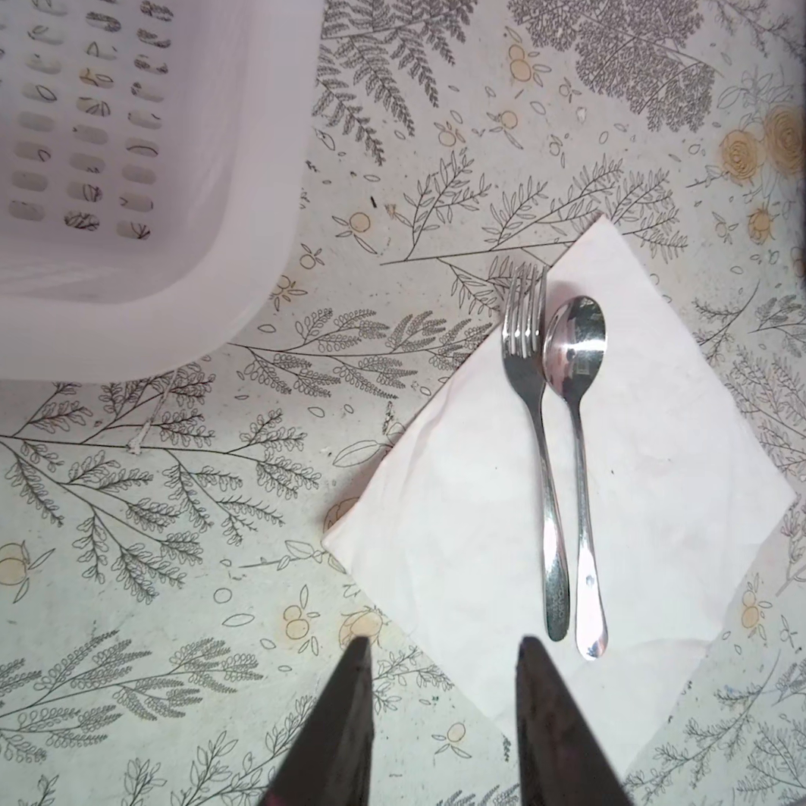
1. Is the fork at (x=526, y=286) more than 30 cm distant from the gripper fingertips along a straight line?
Options: No | Yes
No
2. Toward which side of the frame must the spoon at (x=577, y=327) be moved to get to the white paper napkin at (x=435, y=542)? Say left or right.
Options: right | left
left
3. With respect to the fork at (x=526, y=286), does the white paper napkin at (x=435, y=542) appear down or up in the frame?
Options: up | down
down
4. If the camera-carrying gripper advances 10 cm, do the fingertips stop short of the point even with the spoon at (x=577, y=327)?
Options: Yes | No
Yes
